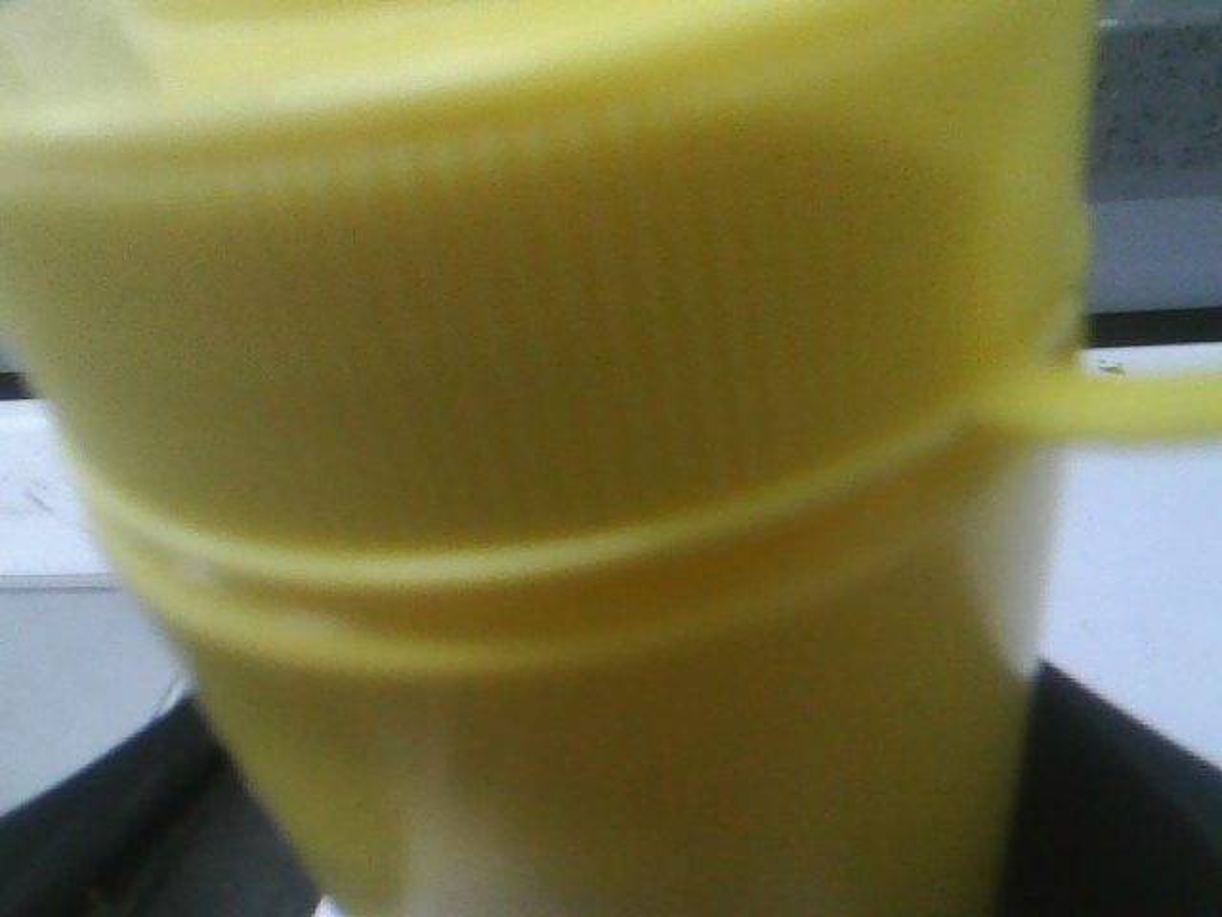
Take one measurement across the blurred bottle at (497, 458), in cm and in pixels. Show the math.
Real size ≈ 27.9 cm
Edges: (71, 458), (1064, 458)
Size in pixels = 1064 − 71 = 993 px
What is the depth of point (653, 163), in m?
0.19
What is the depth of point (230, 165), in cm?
21.7
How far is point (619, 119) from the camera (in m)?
0.19
